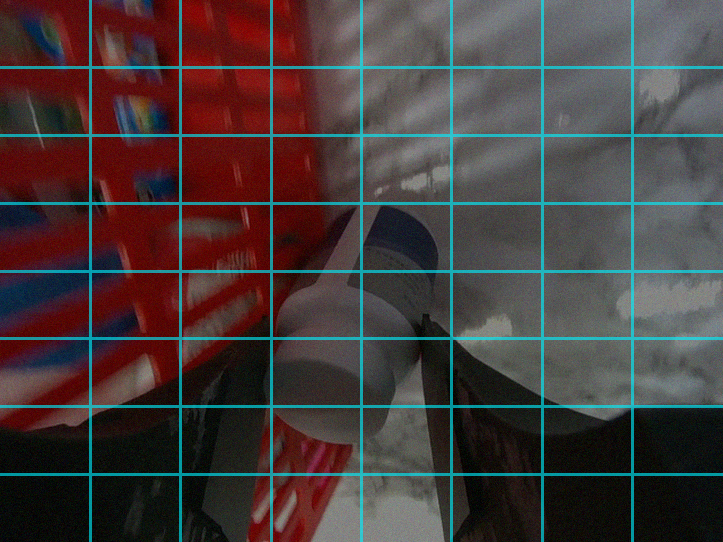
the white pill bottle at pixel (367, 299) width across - 5 centimeters.
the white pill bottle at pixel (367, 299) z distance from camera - 13 centimeters.
